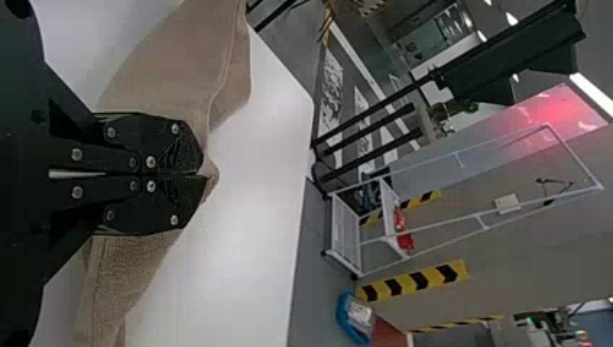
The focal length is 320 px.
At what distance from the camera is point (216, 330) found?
1.398 feet

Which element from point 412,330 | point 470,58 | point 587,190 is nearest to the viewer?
point 587,190

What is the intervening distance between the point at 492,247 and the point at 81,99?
2149 millimetres

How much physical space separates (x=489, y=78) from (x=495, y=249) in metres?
1.051

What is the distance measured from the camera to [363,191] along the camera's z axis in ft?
9.820

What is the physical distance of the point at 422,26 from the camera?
7.656 meters

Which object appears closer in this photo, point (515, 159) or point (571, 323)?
point (515, 159)

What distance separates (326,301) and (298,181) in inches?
58.45

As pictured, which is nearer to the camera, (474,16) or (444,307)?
(444,307)

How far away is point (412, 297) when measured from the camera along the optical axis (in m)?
2.203

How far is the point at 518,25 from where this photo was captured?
5.946 feet

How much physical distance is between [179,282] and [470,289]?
2.170 meters

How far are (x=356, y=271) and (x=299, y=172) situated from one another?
1753 mm

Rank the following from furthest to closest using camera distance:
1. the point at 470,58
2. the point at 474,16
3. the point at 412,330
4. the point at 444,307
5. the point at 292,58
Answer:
the point at 474,16, the point at 292,58, the point at 412,330, the point at 444,307, the point at 470,58

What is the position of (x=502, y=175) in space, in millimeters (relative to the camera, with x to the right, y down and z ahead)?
(1332, 25, 2173)

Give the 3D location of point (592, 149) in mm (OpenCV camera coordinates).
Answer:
(1718, -138, 1904)

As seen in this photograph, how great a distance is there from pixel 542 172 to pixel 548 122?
494 mm

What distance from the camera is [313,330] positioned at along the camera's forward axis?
178.6cm

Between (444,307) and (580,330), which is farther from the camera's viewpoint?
(580,330)

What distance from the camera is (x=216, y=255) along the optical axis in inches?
18.82

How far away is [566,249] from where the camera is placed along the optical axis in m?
1.715

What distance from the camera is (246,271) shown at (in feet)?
1.681

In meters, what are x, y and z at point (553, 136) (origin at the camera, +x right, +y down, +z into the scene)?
(1.626, -0.239, 2.090)
